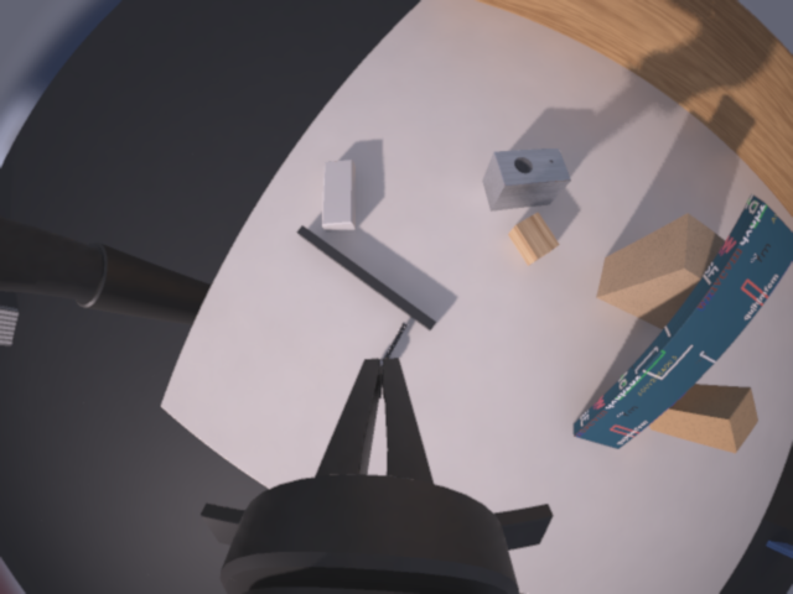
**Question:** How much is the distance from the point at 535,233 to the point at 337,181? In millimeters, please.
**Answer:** approx. 193 millimeters

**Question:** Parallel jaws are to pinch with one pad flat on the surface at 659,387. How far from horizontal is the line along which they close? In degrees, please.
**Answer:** approx. 44 deg

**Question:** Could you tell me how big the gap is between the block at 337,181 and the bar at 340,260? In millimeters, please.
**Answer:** approx. 9 millimeters

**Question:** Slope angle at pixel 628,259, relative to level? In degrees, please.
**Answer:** approx. 90 deg

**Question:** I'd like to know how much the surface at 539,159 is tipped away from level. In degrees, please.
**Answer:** approx. 0 deg

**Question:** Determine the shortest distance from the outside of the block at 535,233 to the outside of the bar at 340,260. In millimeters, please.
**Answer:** approx. 107 millimeters

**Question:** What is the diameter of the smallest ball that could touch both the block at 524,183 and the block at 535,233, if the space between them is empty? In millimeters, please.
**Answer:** approx. 16 millimeters

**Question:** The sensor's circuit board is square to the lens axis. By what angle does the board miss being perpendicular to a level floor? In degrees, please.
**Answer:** approx. 81 deg

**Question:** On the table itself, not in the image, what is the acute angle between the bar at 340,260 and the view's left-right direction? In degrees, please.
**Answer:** approx. 37 deg

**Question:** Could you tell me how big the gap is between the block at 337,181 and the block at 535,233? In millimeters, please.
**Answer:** approx. 149 millimeters

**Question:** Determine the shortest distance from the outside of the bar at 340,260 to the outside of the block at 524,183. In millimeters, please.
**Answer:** approx. 123 millimeters

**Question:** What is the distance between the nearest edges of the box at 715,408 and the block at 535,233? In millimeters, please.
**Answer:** approx. 193 millimeters

